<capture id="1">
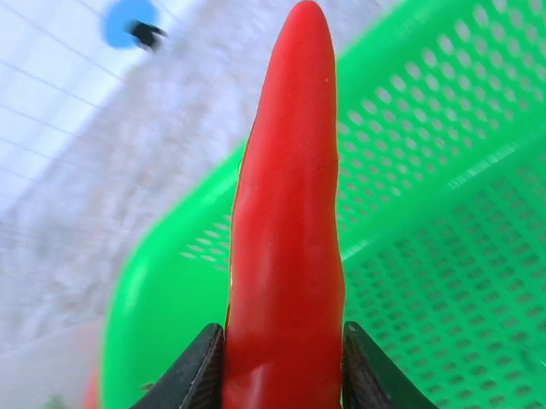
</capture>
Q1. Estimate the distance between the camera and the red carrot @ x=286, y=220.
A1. 3 inches.

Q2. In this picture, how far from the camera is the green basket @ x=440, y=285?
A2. 8 inches.

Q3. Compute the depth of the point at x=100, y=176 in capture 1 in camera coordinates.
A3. 19 inches.

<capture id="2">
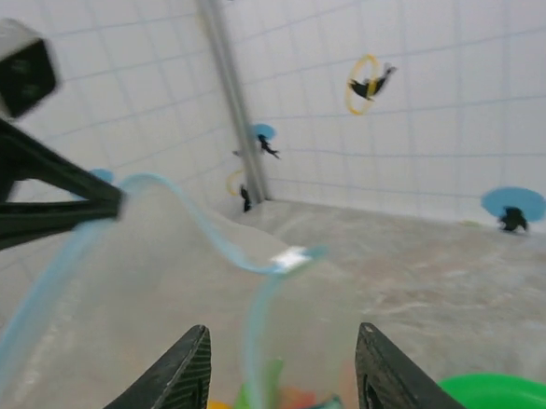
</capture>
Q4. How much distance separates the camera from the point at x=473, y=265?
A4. 20 inches.

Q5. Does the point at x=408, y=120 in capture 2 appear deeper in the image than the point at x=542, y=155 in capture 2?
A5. Yep.

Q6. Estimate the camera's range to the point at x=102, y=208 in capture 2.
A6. 8 inches.

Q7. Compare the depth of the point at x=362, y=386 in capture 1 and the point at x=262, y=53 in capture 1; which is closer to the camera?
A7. The point at x=362, y=386 in capture 1.

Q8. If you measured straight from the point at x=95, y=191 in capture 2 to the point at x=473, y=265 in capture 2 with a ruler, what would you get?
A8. 19 inches.

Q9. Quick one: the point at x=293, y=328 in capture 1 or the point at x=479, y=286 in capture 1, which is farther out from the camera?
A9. The point at x=479, y=286 in capture 1.

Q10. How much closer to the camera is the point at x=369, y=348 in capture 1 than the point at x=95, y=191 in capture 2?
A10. 5 inches.

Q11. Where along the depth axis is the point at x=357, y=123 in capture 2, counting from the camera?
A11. 27 inches.

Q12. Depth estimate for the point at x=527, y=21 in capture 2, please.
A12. 18 inches.

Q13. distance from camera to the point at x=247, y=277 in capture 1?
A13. 3 inches.

